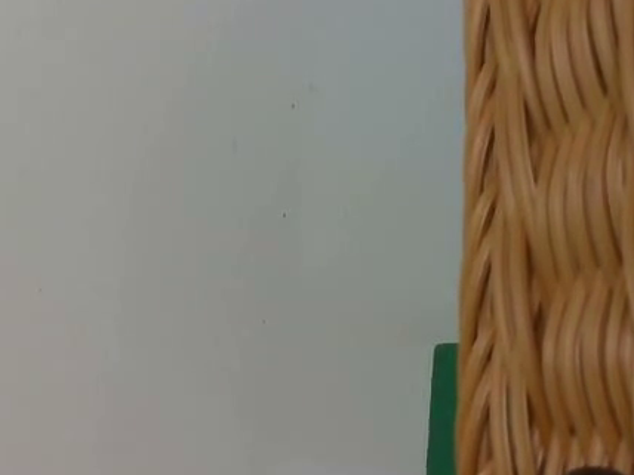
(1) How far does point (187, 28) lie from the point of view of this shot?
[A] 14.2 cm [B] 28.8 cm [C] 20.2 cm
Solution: [B] 28.8 cm
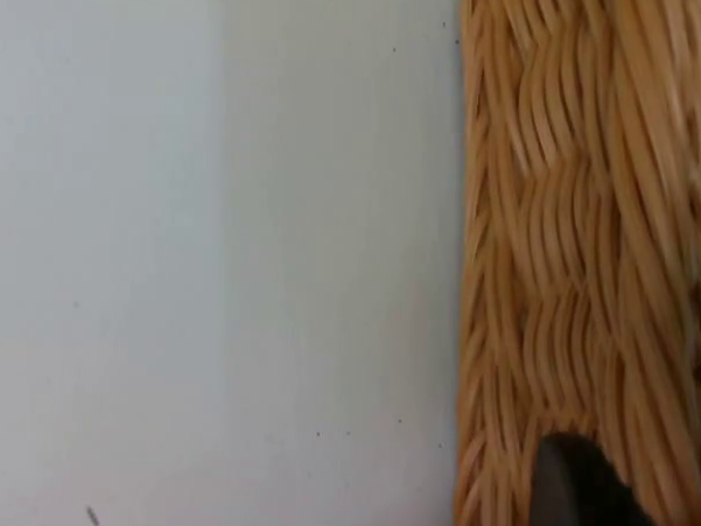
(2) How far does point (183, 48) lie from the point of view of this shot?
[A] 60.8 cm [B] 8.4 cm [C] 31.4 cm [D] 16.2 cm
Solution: [D] 16.2 cm
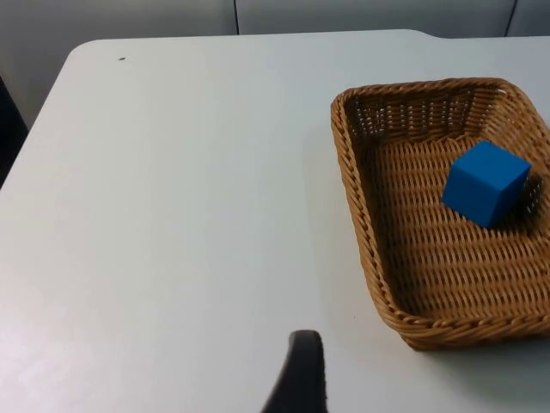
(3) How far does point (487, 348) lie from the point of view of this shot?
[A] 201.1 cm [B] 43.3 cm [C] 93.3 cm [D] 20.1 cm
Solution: [B] 43.3 cm
